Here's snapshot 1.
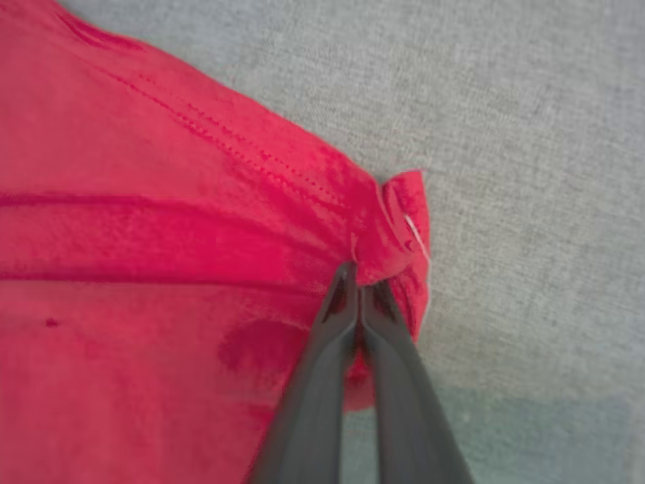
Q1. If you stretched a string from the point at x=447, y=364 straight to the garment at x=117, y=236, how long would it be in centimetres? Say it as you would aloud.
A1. Eleven centimetres.

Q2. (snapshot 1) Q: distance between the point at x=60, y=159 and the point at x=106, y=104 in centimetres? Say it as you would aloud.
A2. Two centimetres.

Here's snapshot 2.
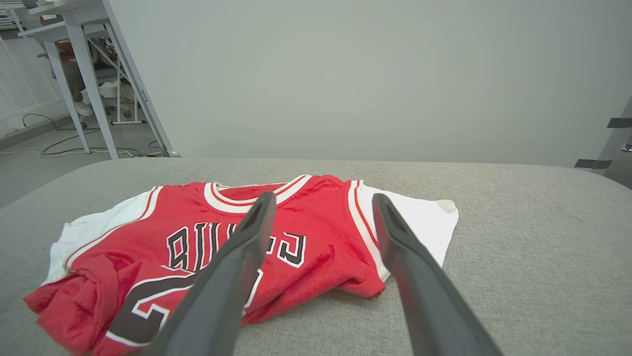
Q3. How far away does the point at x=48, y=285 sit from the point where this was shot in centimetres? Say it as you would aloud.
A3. Twenty-two centimetres.

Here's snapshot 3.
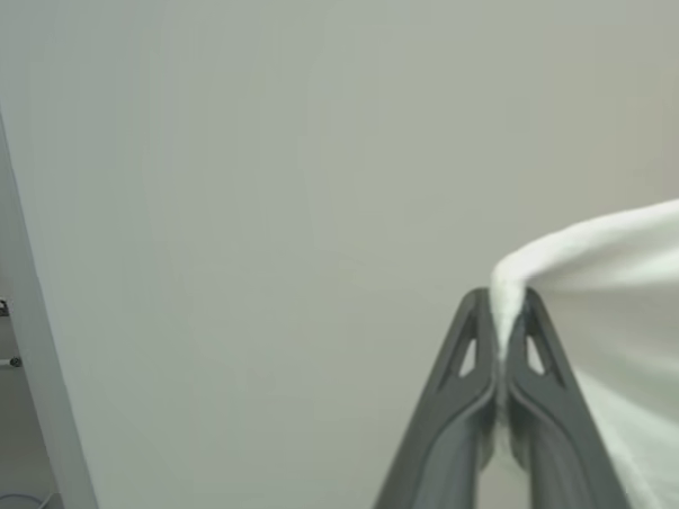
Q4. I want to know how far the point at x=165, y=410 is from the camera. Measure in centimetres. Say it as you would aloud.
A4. Thirty-eight centimetres.

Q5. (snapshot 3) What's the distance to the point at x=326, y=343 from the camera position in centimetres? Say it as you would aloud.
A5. Thirty-four centimetres.

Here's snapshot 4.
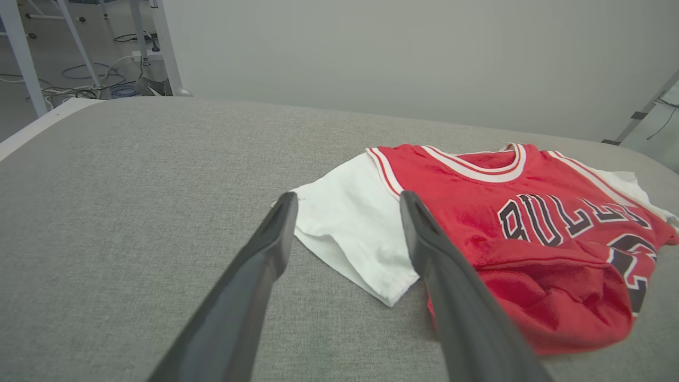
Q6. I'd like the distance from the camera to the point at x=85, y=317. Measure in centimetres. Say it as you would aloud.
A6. Fifteen centimetres.

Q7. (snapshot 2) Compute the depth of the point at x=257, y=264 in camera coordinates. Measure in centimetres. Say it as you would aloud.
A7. Eight centimetres.

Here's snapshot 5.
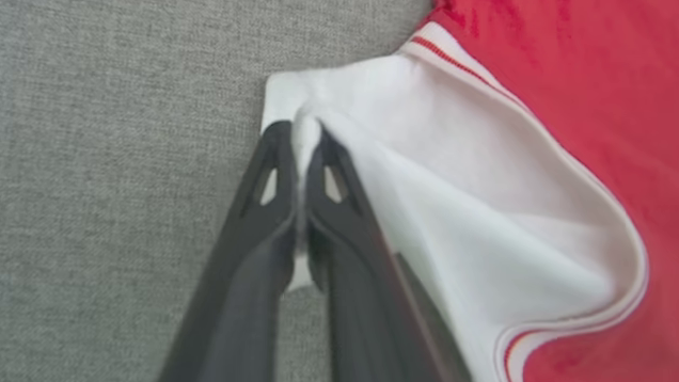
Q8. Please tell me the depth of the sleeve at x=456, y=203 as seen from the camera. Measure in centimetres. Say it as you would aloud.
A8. Sixteen centimetres.

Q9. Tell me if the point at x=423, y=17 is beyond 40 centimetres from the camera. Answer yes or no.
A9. No.

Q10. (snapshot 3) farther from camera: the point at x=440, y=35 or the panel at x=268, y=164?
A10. The panel at x=268, y=164.

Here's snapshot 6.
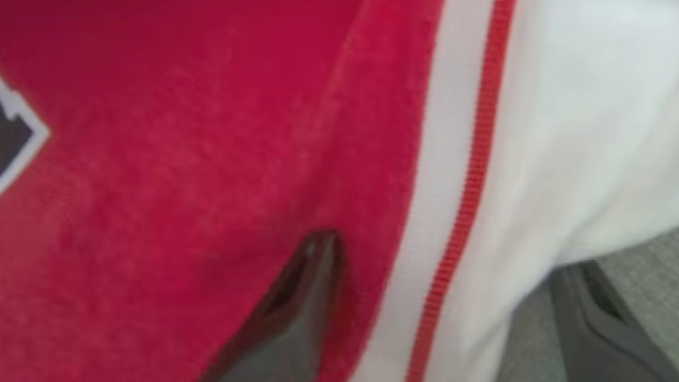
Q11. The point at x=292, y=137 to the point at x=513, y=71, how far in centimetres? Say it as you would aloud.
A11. Four centimetres.

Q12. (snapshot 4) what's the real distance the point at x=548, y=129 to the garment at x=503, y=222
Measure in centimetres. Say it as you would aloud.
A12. Sixty-four centimetres.

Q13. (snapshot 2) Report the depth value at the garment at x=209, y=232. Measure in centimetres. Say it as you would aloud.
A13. Twenty-five centimetres.

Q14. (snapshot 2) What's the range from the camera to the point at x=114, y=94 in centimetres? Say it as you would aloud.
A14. Two hundred twenty-two centimetres.

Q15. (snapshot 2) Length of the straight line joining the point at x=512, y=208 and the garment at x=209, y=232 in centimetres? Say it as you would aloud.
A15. Thirty-five centimetres.

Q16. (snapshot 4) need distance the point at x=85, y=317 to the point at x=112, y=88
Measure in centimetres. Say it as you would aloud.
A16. One hundred thirty-three centimetres.

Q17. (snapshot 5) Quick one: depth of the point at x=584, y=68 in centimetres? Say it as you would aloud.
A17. Twenty-one centimetres.

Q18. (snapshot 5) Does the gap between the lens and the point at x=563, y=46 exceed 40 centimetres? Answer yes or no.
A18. No.

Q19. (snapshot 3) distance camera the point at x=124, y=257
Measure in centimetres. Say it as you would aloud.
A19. Thirty-seven centimetres.

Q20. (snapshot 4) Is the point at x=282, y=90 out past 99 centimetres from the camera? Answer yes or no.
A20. No.

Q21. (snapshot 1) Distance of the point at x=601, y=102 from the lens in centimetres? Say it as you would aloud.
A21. Nine centimetres.

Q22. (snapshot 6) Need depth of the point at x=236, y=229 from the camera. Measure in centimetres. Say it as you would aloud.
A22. Ten centimetres.

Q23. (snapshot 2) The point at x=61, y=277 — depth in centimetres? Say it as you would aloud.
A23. Twenty-four centimetres.

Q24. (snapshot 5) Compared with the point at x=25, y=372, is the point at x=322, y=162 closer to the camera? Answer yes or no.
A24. Yes.

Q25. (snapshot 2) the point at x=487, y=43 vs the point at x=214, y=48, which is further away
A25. The point at x=214, y=48.

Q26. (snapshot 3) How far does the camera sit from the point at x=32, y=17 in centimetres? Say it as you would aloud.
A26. Thirty-four centimetres.

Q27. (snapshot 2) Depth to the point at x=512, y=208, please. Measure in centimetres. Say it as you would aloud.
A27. Twenty-nine centimetres.

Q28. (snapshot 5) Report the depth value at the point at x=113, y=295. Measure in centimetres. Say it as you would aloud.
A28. Fourteen centimetres.

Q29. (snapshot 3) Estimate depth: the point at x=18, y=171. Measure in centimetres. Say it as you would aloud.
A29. Thirty-six centimetres.

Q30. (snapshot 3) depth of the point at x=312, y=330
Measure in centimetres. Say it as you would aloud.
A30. Thirty-four centimetres.

